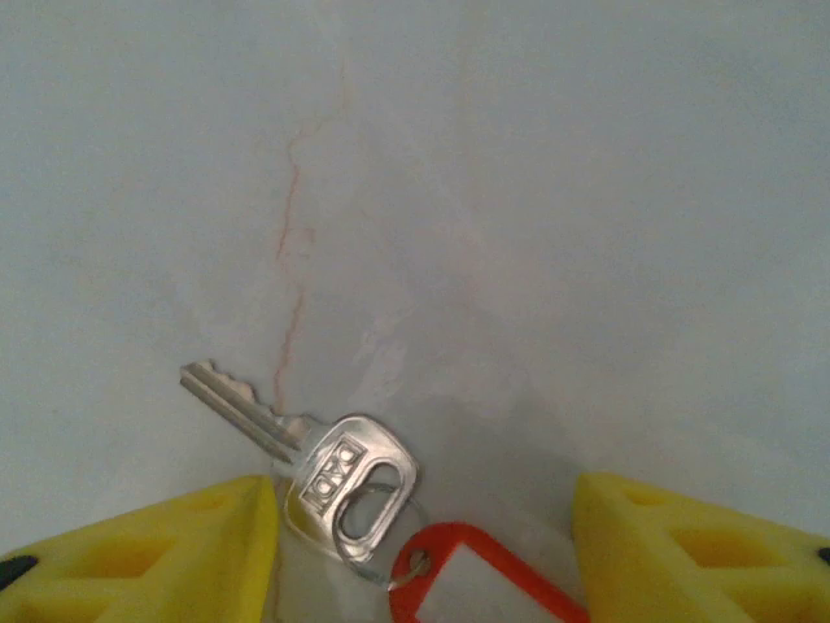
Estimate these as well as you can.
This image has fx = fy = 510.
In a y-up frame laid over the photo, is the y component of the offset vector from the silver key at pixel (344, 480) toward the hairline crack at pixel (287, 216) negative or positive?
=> positive
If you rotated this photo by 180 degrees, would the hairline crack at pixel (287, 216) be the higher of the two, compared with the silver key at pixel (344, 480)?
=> no
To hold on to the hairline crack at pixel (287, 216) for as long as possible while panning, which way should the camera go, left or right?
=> left
